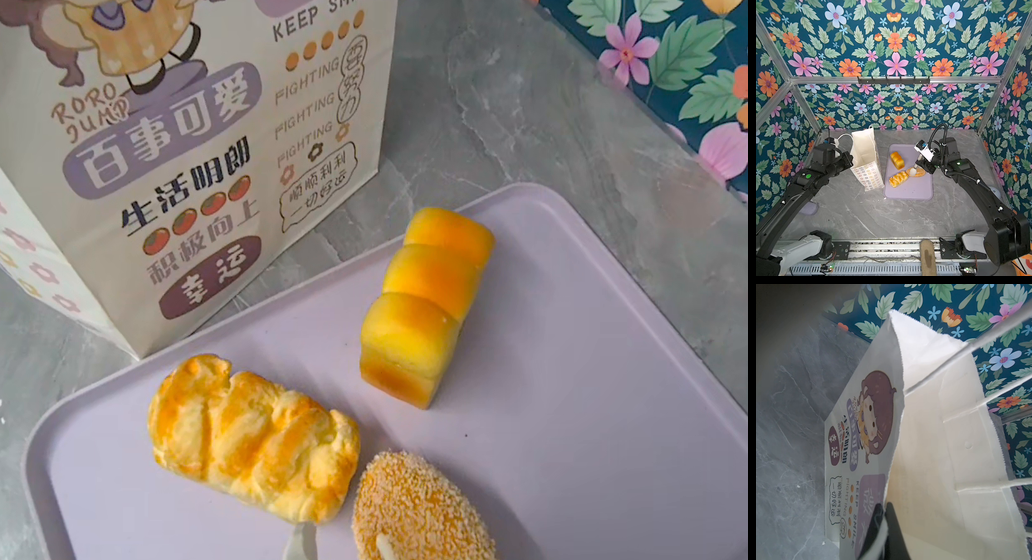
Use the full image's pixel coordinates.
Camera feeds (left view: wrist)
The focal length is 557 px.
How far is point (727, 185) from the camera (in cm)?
48.5
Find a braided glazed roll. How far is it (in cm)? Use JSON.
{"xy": [254, 441], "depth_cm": 28.3}
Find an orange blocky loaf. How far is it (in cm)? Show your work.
Position in the image: (418, 305)
Edges: (382, 287), (462, 321)
Apparent size = √((462 − 382)² + (321 − 287)²) = 87 px
Actual size ≈ 4.6 cm
Distance = focal length × actual size ÷ apparent size = 557 × 4.6 ÷ 87 = 29.5 cm
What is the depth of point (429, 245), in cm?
31.7
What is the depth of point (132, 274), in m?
0.28
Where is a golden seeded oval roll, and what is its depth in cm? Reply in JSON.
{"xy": [418, 543], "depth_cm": 26.1}
